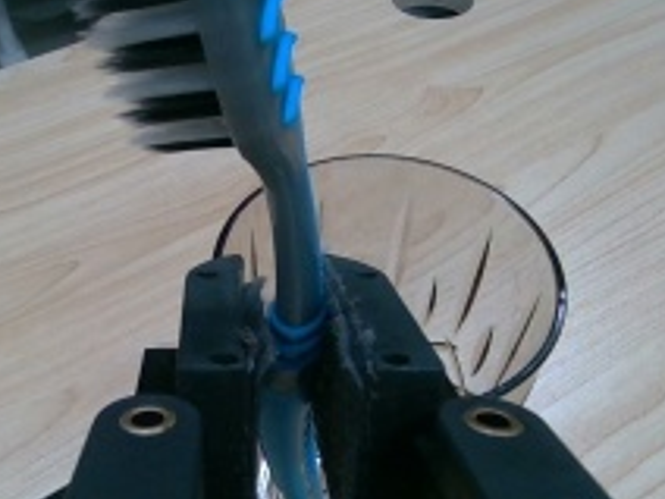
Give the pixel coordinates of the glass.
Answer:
(472, 277)

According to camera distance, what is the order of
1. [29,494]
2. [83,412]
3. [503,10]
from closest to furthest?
[29,494]
[83,412]
[503,10]

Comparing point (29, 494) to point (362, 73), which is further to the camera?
point (362, 73)

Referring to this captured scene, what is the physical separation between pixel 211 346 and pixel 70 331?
20.0 centimetres

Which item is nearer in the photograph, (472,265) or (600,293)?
(472,265)

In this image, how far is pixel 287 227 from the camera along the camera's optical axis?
89 millimetres

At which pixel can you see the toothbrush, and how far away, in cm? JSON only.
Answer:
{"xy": [271, 136], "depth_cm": 8.1}

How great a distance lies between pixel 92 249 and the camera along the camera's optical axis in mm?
290

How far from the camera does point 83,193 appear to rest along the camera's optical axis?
1.034 ft

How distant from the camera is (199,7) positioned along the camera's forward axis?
72 millimetres

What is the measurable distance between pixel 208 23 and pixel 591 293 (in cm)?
24.9

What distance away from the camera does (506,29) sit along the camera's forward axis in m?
0.43

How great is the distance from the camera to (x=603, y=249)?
0.31 metres

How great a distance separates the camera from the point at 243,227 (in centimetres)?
17.9

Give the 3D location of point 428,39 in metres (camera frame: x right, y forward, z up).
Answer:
(0.053, 0.416, 0.122)

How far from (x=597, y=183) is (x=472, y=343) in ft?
0.53

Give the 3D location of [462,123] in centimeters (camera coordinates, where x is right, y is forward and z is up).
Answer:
(6.3, 36.2, 6.3)

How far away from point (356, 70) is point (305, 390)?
1.031 ft

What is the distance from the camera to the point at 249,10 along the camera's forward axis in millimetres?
73
